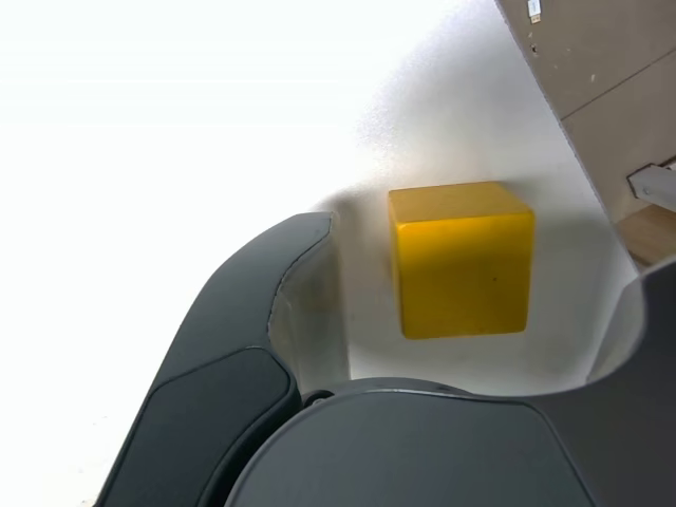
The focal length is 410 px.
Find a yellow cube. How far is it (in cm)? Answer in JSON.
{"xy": [461, 237], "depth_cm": 12.0}
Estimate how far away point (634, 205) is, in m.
0.760
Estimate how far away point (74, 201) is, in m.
0.162
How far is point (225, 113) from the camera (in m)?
0.148
